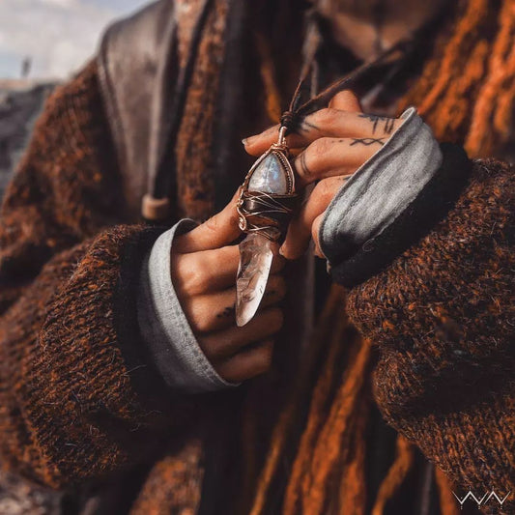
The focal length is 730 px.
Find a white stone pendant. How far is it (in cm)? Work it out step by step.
Position in the image: (257, 239)
Edges: (240, 326), (282, 130)
Span in the image = sqrt((282 - 240)**2 + (326 - 130)**2) = 200 px
True span ~ 9.4 cm
Depth = focal length * true span / span in the image = 730 * 9.4 / 200 = 34.3 cm
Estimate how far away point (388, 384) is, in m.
0.355
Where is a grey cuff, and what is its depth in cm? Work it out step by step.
Position in the image: (172, 323)
Edges: (157, 240), (189, 392)
Span in the image = sqrt((189 - 157)**2 + (392 - 240)**2) = 155 px
True span ~ 8.4 cm
Depth = focal length * true span / span in the image = 730 * 8.4 / 155 = 39.6 cm
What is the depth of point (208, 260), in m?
0.376
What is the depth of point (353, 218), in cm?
33.4
